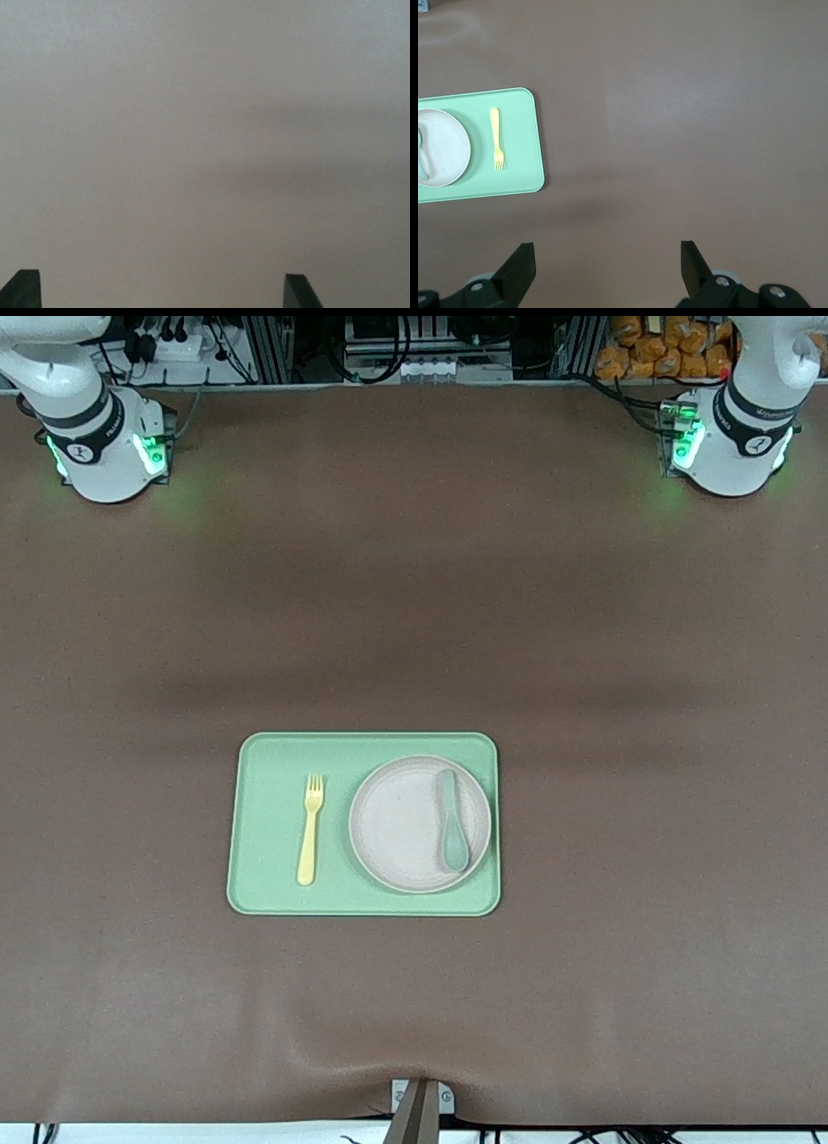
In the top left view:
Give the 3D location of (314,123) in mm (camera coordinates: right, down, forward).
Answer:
(163, -46, 620)

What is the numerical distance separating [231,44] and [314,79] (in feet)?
0.434

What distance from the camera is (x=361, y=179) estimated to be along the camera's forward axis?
2.110 feet

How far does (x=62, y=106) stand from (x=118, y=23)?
0.472 feet

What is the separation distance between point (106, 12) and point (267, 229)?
0.403 metres

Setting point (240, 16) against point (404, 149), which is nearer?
point (240, 16)

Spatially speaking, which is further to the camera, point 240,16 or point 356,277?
point 356,277

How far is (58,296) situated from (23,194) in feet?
0.579

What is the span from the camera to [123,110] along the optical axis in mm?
598

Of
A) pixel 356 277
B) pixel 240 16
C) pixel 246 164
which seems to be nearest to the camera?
pixel 240 16

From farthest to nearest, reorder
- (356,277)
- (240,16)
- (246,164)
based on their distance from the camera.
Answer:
(356,277)
(246,164)
(240,16)

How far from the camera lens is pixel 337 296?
0.683 metres

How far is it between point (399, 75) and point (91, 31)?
1.486ft

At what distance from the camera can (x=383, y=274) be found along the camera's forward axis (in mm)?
680

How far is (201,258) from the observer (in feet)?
2.149

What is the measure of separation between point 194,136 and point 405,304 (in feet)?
1.461

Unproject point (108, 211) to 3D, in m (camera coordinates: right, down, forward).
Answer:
(-0.149, 0.088, 0.630)

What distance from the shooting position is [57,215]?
2.055ft

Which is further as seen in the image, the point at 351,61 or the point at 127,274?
the point at 127,274

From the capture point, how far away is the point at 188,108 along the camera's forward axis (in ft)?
1.980

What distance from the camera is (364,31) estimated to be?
1.954 feet

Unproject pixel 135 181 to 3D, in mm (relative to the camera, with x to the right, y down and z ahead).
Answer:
(-105, 41, 622)

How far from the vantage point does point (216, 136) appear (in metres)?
0.615
